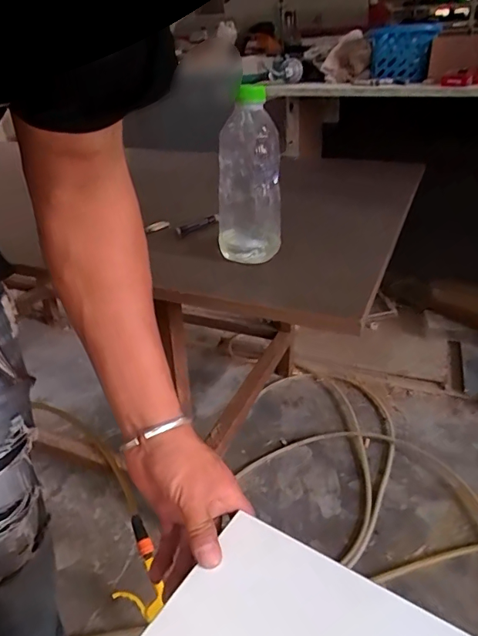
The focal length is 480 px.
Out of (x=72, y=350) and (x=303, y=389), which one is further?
(x=72, y=350)

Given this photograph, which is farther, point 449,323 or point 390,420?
point 449,323

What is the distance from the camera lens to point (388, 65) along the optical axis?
3.789 ft

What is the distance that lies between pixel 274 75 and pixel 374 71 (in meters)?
0.246

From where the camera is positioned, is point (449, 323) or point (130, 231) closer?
point (130, 231)

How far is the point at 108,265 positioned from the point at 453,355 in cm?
127.9

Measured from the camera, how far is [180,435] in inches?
16.08

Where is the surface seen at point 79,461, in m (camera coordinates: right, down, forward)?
(-0.340, 0.305, 1.014)

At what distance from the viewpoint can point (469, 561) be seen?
95.6 cm

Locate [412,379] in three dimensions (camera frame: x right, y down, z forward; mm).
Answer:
(521, 186, 1430)

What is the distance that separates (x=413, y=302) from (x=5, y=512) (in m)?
1.457

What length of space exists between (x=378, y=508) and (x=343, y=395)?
1.234 feet

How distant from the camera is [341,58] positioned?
120.1 centimetres

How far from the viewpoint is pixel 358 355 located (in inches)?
61.22

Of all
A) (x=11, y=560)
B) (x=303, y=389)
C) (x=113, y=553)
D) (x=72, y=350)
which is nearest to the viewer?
(x=11, y=560)

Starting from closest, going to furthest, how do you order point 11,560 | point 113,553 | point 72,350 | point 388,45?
point 11,560 → point 113,553 → point 388,45 → point 72,350

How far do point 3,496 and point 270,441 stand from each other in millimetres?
804

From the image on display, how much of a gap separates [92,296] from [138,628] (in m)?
0.734

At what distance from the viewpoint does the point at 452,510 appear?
1.052 metres

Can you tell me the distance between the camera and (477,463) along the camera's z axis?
45.09 inches

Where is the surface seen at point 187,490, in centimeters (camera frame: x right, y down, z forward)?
(-4.2, 14.0, 38.9)

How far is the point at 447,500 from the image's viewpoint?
3.526 ft

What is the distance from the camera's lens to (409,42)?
1.143 m
